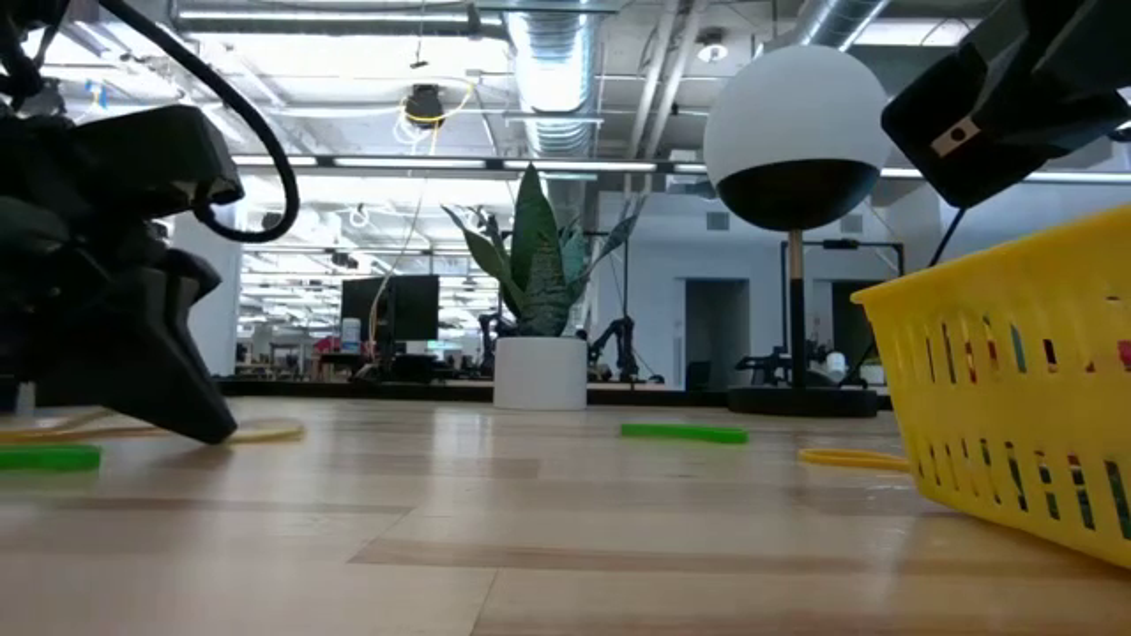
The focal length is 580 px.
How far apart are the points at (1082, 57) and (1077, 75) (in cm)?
0.5
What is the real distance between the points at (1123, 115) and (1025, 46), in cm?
4.1
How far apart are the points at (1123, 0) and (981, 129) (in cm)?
9.8
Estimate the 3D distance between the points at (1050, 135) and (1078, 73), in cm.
3.8
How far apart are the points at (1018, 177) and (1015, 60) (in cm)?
7.8
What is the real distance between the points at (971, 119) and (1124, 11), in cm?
9.8
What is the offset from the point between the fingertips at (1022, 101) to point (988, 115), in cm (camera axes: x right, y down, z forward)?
-0.4, 0.1, 0.8
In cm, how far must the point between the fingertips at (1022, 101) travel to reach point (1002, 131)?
0.9
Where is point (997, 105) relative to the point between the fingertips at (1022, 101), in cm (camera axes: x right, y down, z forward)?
0.0, -0.2, 0.9
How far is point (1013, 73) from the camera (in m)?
0.18
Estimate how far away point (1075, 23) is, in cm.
15.9
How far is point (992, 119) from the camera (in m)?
0.17
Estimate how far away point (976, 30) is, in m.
0.22
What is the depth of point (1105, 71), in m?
0.15
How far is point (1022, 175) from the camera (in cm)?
24.1
